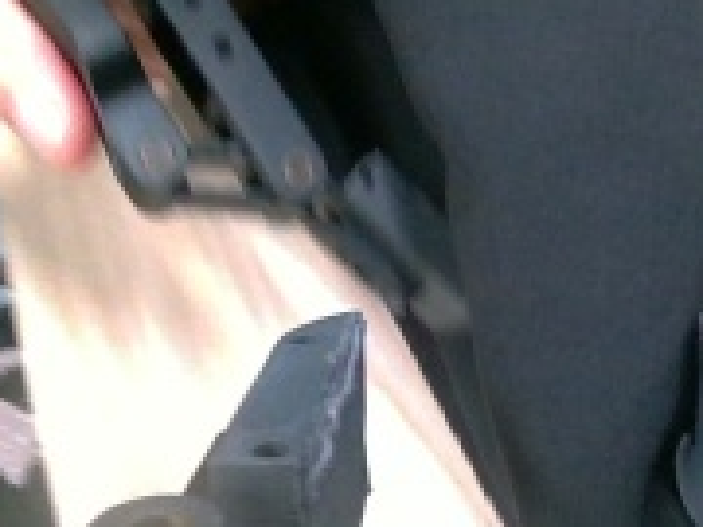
**Question:** Tell me which of the black cloth seen at (611, 154) and the point at (302, 87) is more distant from the lens.
**Answer:** the point at (302, 87)

**Question:** I want to know how far the point at (322, 443) is from the camera.
**Answer:** 7.7 cm

**Question:** What's the depth to the point at (99, 404)?
**Answer:** 20.9 cm

**Question:** how much further is the point at (41, 400) than the point at (478, 189) from the cam
**Answer:** 9.8 cm

